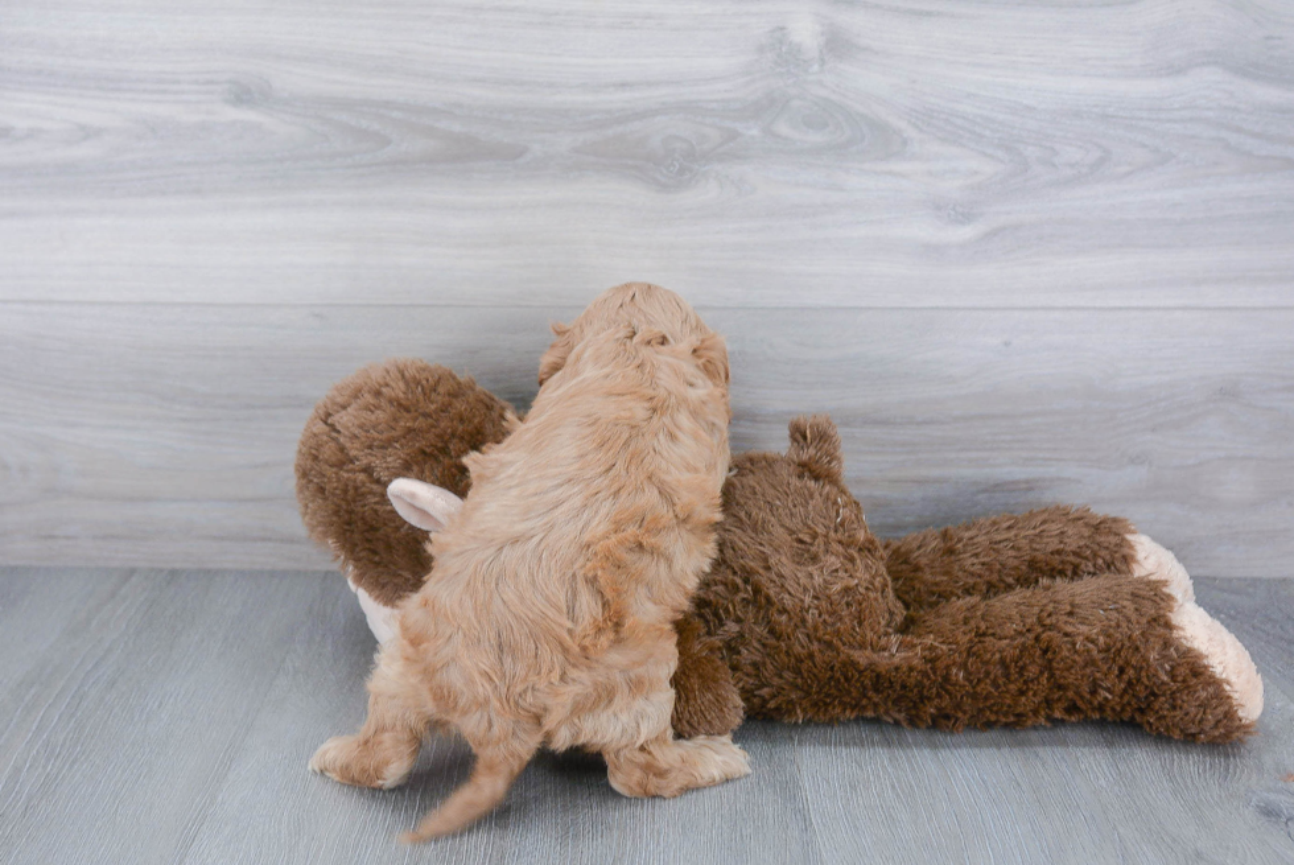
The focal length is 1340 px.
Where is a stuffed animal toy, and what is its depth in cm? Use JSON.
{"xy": [817, 585], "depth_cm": 73.7}
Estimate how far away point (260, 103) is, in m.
0.80
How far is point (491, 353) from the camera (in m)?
0.84
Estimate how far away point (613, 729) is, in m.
0.66
